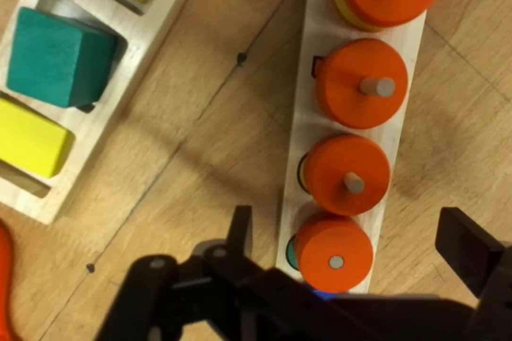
I'm wondering whether the orange token at pixel column 362, row 75 is less wide than 2.4 centimetres.
(A) Yes (B) No
Answer: (B) No
How much distance separates the camera from the green block at pixel column 63, row 50?
(A) 28.2 centimetres (B) 59.9 centimetres (C) 13.2 centimetres (D) 6.2 centimetres
Answer: (C) 13.2 centimetres
how far between the orange token at pixel column 362, row 75 and the green block at pixel column 63, row 50
(A) 41.1 centimetres (B) 11.6 centimetres (C) 21.9 centimetres (D) 77.2 centimetres
Answer: (B) 11.6 centimetres
What's the camera depth reading for the orange token at pixel column 362, row 75?
(A) 7.9 centimetres (B) 14.1 centimetres
Answer: (B) 14.1 centimetres
